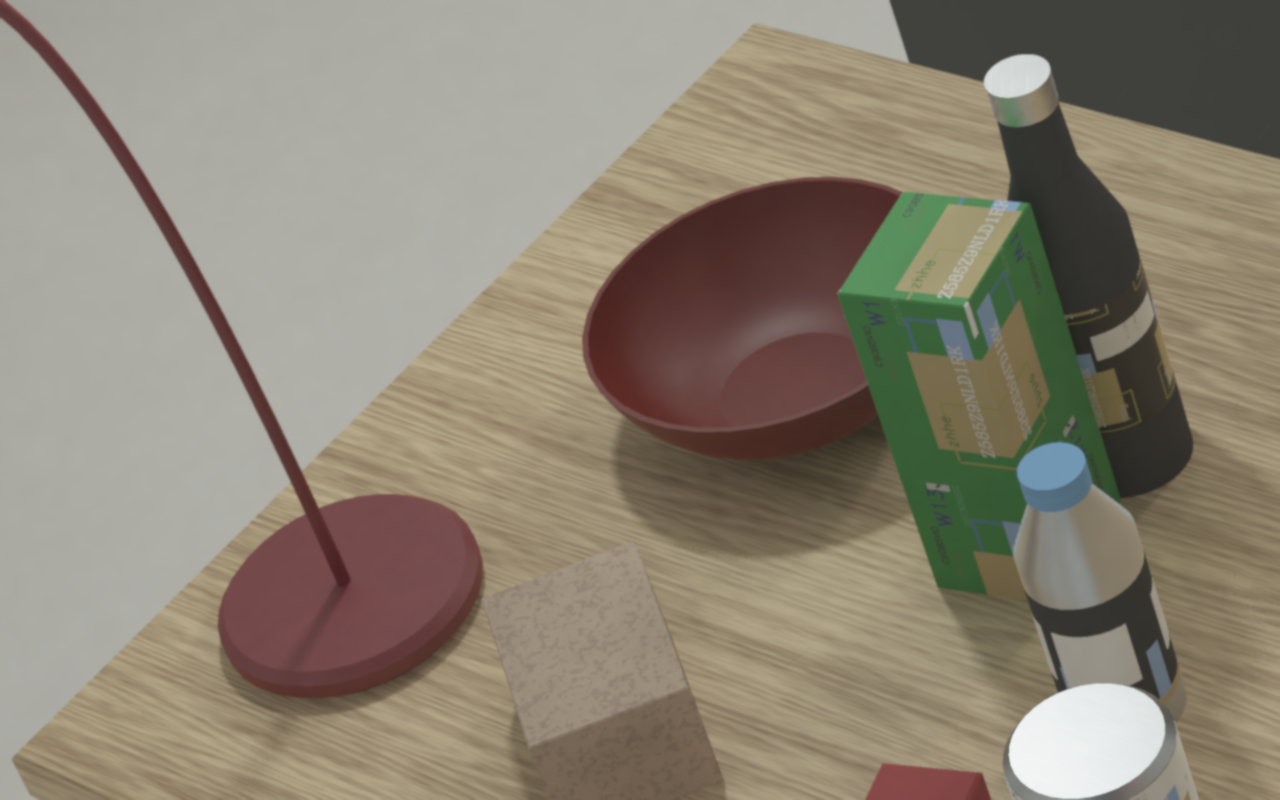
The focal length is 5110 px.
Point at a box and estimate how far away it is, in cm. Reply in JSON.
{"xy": [601, 683], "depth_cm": 230.9}
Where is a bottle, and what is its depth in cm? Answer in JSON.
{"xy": [1091, 582], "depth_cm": 220.7}
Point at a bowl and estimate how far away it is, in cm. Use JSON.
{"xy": [741, 321], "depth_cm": 256.1}
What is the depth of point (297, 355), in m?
3.803
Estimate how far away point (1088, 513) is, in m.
2.202
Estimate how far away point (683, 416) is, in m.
2.517
